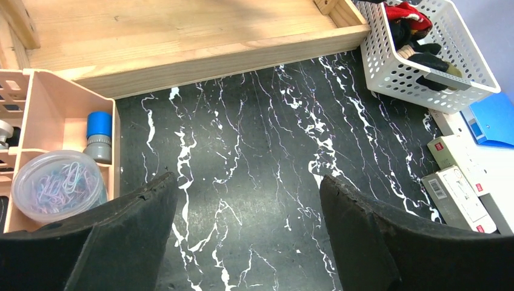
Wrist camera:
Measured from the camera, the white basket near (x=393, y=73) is 43 cm away.
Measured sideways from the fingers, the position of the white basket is 24 cm to the right.
